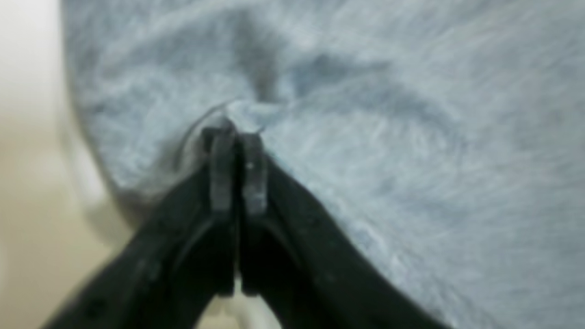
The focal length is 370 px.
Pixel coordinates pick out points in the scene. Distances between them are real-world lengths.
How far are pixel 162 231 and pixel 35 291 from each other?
0.07 meters

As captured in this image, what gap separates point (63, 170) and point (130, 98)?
0.03m

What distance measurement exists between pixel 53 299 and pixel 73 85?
0.07 meters

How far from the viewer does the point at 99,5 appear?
0.377ft

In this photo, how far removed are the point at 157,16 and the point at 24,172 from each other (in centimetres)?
6.7

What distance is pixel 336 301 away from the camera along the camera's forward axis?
0.06 m

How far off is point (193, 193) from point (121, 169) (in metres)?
0.04

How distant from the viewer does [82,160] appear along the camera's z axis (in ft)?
0.38

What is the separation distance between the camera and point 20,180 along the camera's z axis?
110 millimetres

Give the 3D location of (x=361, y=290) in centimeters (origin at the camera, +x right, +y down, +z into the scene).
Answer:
(1.1, 2.1, 6.4)

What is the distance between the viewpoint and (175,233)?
7.6 centimetres

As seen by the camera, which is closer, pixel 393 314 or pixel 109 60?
pixel 393 314

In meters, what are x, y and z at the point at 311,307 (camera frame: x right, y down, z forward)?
(0.003, 0.026, 0.068)

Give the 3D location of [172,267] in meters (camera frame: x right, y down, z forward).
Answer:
(-0.024, 0.021, 0.071)

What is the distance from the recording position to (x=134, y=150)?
11.6 cm

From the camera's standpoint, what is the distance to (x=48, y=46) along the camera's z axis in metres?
0.11

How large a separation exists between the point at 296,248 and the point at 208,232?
0.066 feet

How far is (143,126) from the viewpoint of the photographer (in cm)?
11.8

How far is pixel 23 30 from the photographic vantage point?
11.0cm

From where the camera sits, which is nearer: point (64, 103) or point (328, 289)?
point (328, 289)
